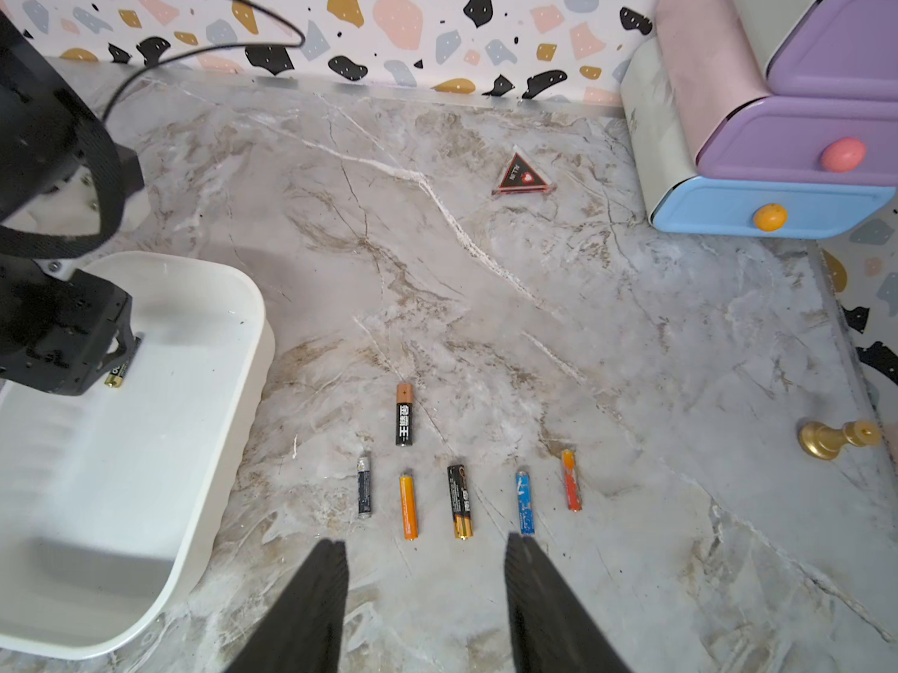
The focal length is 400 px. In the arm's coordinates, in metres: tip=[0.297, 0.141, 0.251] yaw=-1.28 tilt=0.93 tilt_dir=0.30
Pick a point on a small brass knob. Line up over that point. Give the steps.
Small brass knob: pixel (835, 437)
Going straight down, the gripper lands at: (431, 549)
Error right in the image ≈ 0.322 m
Error up in the image ≈ 0.078 m
Image right, in the arm's axes = (cos(yaw), sin(yaw)) = (cos(-1.28), sin(-1.28)) = (0.287, -0.958)
Image up, in the arm's axes = (-sin(yaw), cos(yaw)) = (0.958, 0.287)
Move = error right · image right + error up · image up = 0.322 · (0.287, -0.958) + 0.078 · (0.958, 0.287) = (0.167, -0.286) m
Target = tip + move = (0.297, 0.141) + (0.167, -0.286) = (0.464, -0.145) m
Distance to move = √(0.167² + (-0.286)²) = 0.331 m
Lined up before moving (within 0.02 m)? 0.331 ≥ 0.02, so no
